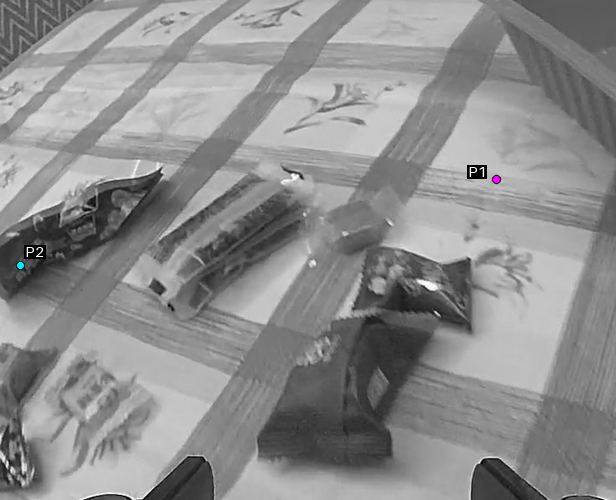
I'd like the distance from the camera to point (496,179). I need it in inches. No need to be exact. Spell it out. twelve inches
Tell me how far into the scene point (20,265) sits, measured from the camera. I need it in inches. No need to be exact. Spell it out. twelve inches
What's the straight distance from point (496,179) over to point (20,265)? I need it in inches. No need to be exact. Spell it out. ten inches
